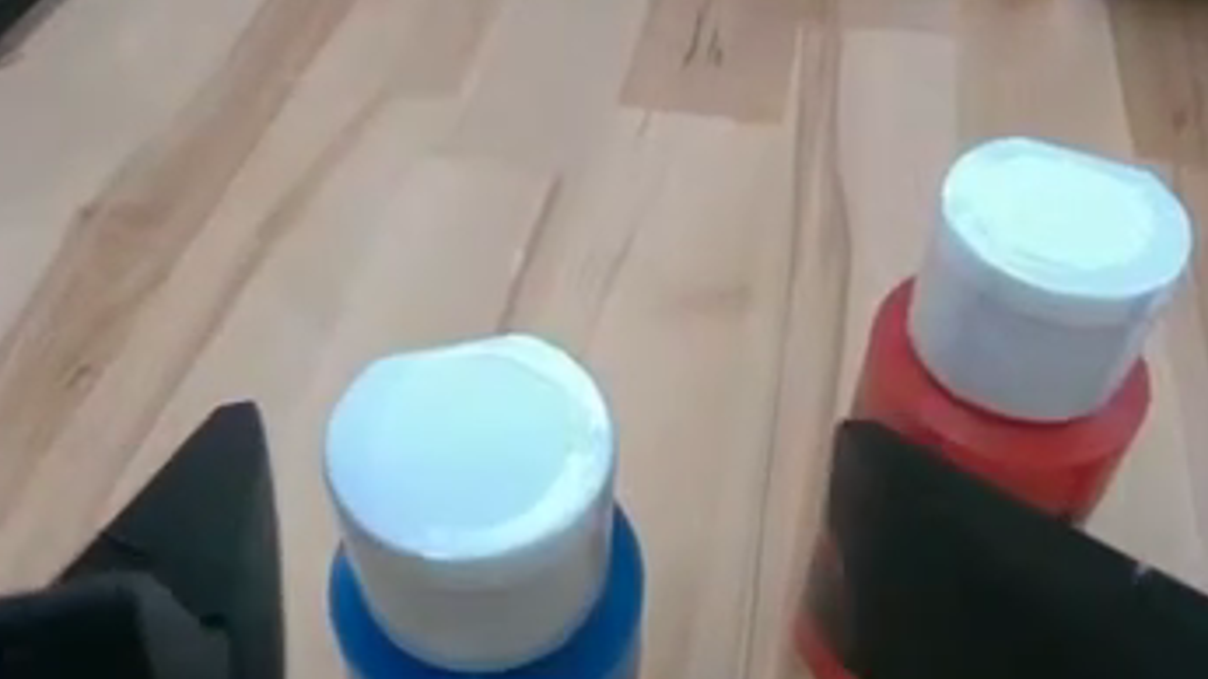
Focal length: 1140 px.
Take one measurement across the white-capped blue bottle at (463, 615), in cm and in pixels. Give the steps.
True span: about 3.1 cm
Edges: (334, 619), (639, 611)
Apparent span = sqrt((639 - 334)^2 + (619 - 611)^2) = 305 px
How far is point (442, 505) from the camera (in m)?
0.098
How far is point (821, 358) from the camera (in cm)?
23.9
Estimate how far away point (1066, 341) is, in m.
0.121
